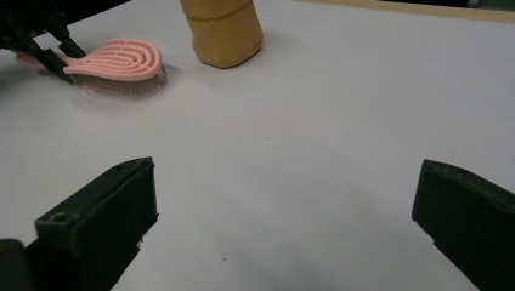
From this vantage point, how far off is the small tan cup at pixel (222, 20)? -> Roughly 26.9 cm.
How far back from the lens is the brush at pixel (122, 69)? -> About 27.7 cm from the camera.
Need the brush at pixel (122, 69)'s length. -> I'd put the brush at pixel (122, 69) at 11.3 cm.
